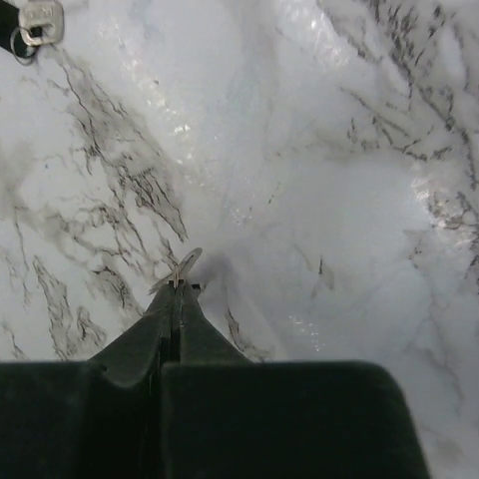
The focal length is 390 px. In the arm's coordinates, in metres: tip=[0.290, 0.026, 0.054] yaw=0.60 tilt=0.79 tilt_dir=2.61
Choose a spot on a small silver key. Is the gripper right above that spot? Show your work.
Small silver key: at (29, 19)
Spot straight below the gripper: (215, 268)
Offset right in the picture ≈ -0.100 m
Offset up in the picture ≈ 0.124 m
Picture right, in the arm's axes = (cos(yaw), sin(yaw)) = (cos(0.60), sin(0.60)) = (0.825, 0.565)
Picture up, in the arm's axes = (-sin(yaw), cos(yaw)) = (-0.565, 0.825)
Move = offset right × picture right + offset up × picture up = -0.100 × (0.825, 0.565) + 0.124 × (-0.565, 0.825) = (-0.153, 0.046) m
Target = tip + move = (0.290, 0.026) + (-0.153, 0.046) = (0.137, 0.072) m
Length of the move = √((-0.153)² + 0.046²) = 0.160 m
Lined up (within 0.02 m)? 0.160 ≥ 0.02, so no
